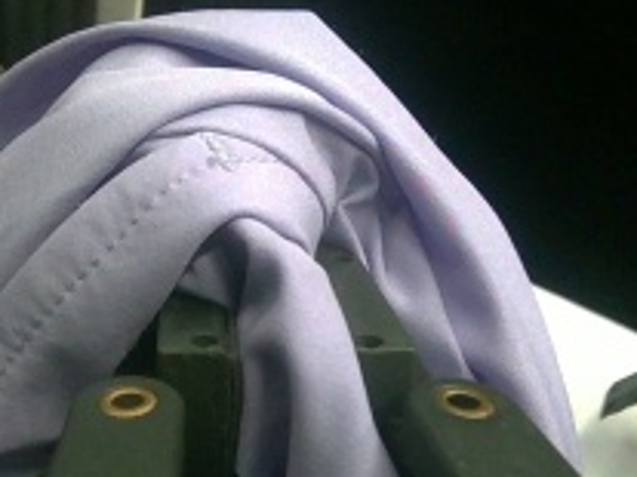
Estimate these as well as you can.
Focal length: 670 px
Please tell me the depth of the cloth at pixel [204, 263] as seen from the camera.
About 3.5 inches from the camera.
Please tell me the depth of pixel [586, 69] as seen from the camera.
About 44.7 inches from the camera.
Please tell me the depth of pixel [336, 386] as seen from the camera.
About 3.0 inches from the camera.
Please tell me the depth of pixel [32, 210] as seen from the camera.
About 3.4 inches from the camera.
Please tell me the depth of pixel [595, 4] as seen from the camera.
About 43.8 inches from the camera.
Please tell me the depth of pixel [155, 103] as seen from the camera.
About 3.6 inches from the camera.
